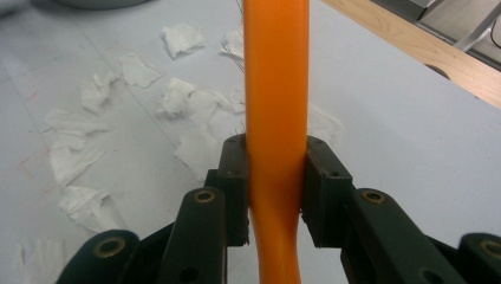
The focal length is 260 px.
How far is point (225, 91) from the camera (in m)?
0.278
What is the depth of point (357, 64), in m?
0.310
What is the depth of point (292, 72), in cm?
8.3
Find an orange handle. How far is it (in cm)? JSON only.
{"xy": [275, 18], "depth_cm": 8.0}
